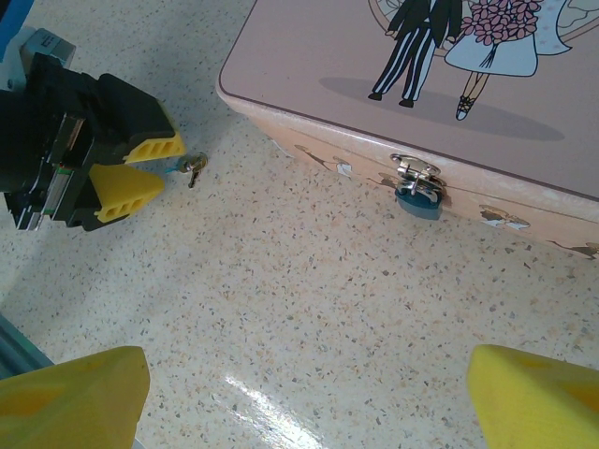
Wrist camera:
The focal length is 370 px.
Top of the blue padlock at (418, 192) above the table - 3.0 inches
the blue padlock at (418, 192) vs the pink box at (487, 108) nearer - The pink box
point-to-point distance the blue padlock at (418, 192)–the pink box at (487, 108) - 2.0 inches
